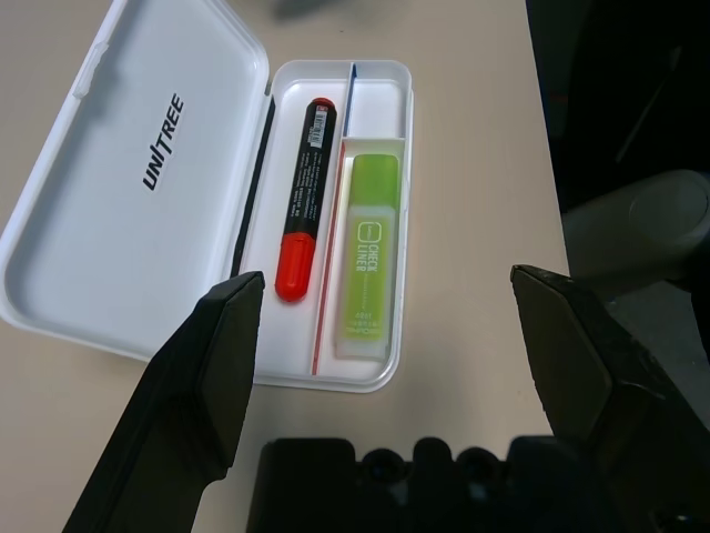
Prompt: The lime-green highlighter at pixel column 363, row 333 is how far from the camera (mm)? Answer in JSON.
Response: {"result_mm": 200}

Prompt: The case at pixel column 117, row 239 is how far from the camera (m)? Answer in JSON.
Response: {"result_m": 0.175}

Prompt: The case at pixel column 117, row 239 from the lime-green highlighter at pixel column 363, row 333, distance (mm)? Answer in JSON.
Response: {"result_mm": 110}

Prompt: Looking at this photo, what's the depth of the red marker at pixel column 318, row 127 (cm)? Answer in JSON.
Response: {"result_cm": 24.7}

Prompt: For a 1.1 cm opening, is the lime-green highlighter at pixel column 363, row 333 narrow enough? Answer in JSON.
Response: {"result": false}

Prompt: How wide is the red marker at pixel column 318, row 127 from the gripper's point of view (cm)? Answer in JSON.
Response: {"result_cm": 1.6}

